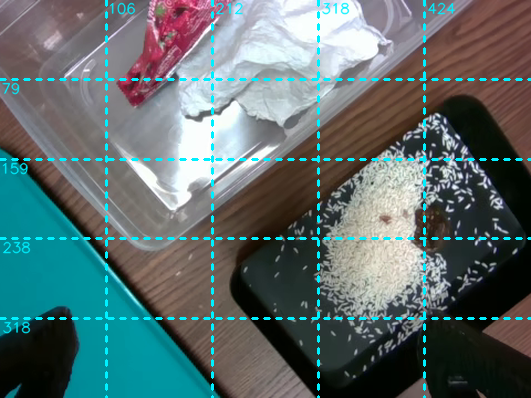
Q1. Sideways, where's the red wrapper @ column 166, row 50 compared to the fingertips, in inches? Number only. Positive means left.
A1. 2.6

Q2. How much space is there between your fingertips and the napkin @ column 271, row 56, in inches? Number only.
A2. 8.8

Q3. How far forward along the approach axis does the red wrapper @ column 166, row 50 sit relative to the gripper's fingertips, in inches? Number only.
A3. 9.4

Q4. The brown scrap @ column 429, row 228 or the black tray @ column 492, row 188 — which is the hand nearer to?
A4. brown scrap

